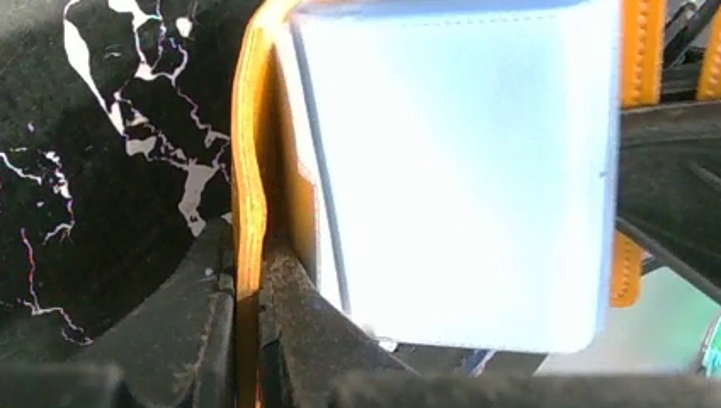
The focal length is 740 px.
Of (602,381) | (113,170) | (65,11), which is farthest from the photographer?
(113,170)

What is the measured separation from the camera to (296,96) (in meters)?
0.142

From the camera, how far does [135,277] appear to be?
17.2 centimetres

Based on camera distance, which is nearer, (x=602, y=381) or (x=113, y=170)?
(x=602, y=381)

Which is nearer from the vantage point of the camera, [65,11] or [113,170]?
[65,11]

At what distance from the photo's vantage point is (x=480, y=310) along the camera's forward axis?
0.159 meters

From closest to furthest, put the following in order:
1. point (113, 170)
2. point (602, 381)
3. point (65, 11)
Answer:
point (602, 381), point (65, 11), point (113, 170)

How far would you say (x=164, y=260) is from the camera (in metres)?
0.177

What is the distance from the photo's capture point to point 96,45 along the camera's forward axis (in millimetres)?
143

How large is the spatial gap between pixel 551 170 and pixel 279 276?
6.3 cm

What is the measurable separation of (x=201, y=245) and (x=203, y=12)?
61mm

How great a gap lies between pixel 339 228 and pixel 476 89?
3.8 cm

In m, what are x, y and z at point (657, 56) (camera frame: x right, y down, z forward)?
(0.061, -0.031, 0.160)

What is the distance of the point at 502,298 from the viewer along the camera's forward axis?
158 millimetres

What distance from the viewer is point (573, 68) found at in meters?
0.139

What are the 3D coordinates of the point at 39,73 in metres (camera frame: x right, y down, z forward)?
(-0.063, -0.025, 0.136)

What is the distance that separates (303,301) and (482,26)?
0.064 m

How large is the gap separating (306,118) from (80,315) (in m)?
0.071

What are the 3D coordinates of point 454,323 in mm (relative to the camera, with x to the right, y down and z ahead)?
(19, 25, 160)

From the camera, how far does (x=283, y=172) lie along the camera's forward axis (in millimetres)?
147

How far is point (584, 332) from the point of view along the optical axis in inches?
6.39

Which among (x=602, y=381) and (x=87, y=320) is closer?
(x=602, y=381)

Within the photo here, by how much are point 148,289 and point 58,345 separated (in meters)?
0.025
